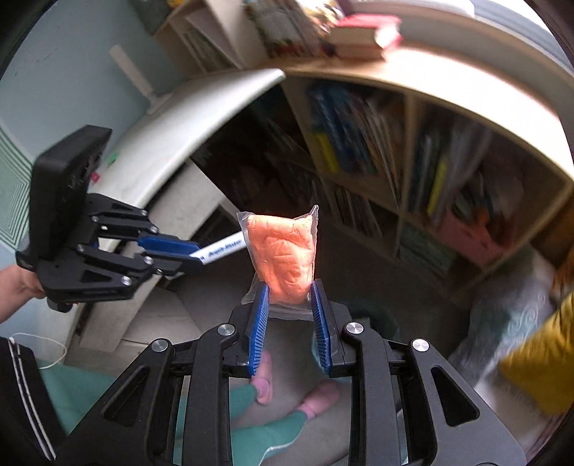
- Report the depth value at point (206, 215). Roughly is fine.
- 47 centimetres
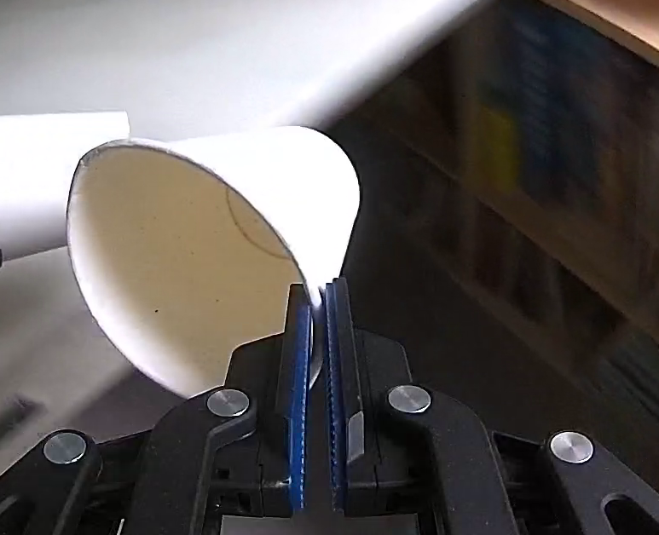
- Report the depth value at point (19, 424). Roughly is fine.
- 39 centimetres
